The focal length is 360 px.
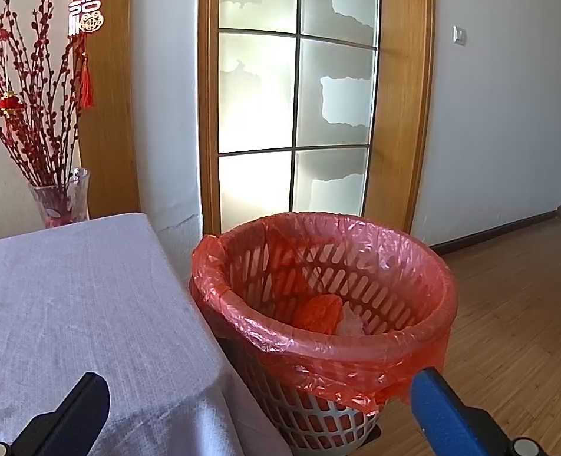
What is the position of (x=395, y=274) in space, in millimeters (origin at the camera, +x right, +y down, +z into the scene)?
(160, 61, 484)

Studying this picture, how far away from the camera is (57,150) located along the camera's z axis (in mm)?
596

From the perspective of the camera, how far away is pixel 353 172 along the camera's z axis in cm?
182.9

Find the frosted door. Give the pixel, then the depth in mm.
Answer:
[297,81], 1491 mm

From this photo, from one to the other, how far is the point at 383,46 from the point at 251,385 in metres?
1.701

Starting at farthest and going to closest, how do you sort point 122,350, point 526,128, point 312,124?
1. point 526,128
2. point 312,124
3. point 122,350

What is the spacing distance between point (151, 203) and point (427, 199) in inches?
52.11

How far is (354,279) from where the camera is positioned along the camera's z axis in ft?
1.765

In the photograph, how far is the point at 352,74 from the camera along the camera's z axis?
5.279 feet

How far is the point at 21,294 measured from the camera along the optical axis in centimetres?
32.7

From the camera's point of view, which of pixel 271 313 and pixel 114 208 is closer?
pixel 271 313

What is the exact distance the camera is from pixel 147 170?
1043mm

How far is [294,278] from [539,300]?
5.779 feet

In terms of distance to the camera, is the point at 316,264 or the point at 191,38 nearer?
the point at 316,264

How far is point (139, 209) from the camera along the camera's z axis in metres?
1.057

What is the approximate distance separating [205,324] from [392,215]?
5.194 ft

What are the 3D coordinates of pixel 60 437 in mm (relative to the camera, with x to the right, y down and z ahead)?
(-54, 50, 66)

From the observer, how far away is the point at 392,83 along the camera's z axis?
5.207ft
